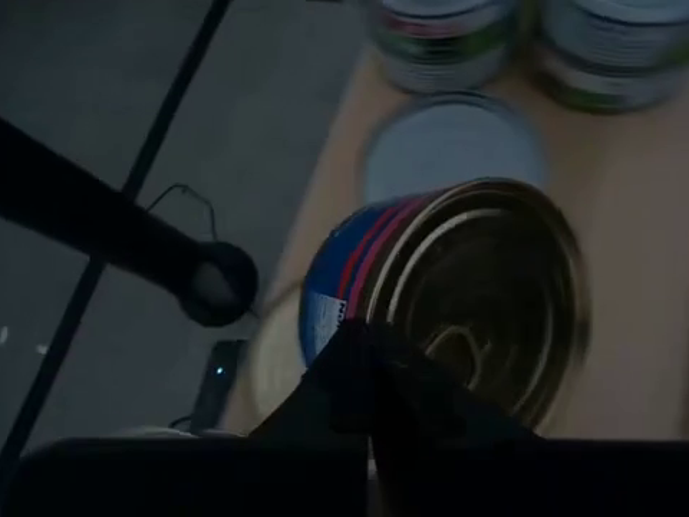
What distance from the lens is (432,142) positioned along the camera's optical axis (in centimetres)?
22.5

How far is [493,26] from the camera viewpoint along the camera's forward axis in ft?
0.73

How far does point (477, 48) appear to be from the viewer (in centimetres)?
23.1

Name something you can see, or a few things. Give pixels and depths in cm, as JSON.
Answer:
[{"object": "gold-topped tin", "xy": [472, 293], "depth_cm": 13.4}]

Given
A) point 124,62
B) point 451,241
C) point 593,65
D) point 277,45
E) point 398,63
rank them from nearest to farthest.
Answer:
point 451,241 < point 593,65 < point 398,63 < point 277,45 < point 124,62

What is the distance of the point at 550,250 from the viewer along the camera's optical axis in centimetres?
13.5

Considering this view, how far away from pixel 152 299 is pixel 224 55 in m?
0.80

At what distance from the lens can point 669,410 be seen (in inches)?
7.81

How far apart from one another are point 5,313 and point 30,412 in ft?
1.04

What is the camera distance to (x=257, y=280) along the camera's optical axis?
121.6 cm

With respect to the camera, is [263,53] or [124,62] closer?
[263,53]

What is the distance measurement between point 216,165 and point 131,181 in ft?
0.90

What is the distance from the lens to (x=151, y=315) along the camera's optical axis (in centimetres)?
121.9

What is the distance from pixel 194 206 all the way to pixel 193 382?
0.49 m

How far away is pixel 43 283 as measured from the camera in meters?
1.33

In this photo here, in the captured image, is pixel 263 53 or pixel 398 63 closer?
pixel 398 63

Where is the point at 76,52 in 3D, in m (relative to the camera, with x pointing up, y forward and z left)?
(0.731, 1.617, 0.951)

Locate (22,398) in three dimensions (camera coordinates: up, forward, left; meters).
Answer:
(-0.380, 1.224, 0.875)
